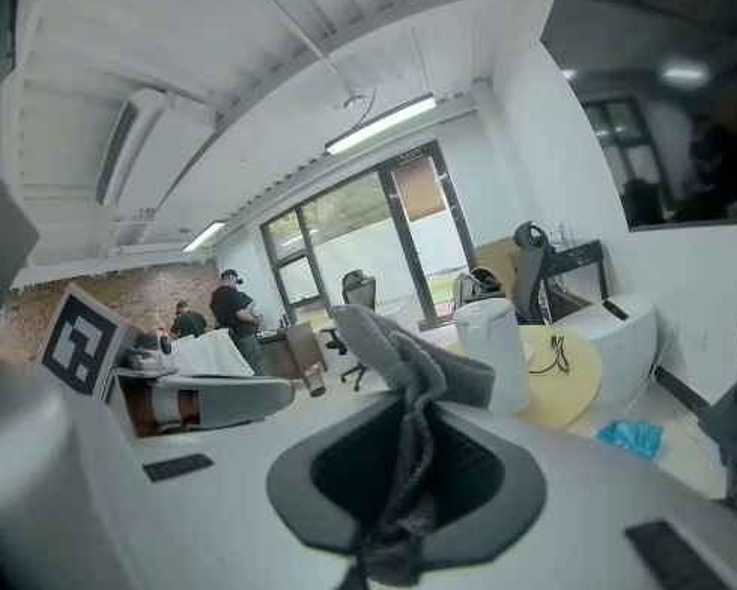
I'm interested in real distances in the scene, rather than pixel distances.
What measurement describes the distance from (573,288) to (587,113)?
4.601 ft

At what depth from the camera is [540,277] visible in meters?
1.04

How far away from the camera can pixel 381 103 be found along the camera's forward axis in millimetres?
1977

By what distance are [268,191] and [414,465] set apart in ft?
13.19

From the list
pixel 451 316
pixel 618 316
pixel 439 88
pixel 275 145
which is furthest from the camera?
pixel 451 316

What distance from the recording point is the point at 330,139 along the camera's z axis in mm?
2471

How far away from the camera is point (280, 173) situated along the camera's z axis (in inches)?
116.96

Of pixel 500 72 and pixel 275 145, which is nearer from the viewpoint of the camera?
pixel 500 72

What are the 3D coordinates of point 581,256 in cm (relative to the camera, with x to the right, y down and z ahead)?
(134.1, -22.3, 103.8)

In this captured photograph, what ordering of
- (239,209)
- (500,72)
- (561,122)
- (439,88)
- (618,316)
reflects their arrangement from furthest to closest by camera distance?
1. (239,209)
2. (439,88)
3. (500,72)
4. (561,122)
5. (618,316)

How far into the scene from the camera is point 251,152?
2.27 meters

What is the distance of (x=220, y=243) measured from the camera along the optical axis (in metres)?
4.18

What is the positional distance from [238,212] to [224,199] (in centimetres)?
61.4

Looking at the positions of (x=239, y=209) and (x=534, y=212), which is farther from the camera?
(x=239, y=209)

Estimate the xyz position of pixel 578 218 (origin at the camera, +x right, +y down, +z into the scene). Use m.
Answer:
(1.498, -0.535, 1.146)

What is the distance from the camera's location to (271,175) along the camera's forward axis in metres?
2.94

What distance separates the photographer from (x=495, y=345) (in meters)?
0.38

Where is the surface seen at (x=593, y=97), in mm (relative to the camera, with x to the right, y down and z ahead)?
(1056, -972, 514)

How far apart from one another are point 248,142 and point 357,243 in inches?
76.20

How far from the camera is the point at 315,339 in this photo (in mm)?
3041

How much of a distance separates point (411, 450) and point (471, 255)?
2.98 metres

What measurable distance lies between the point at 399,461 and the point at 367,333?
6.4 cm

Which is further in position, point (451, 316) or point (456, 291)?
point (451, 316)
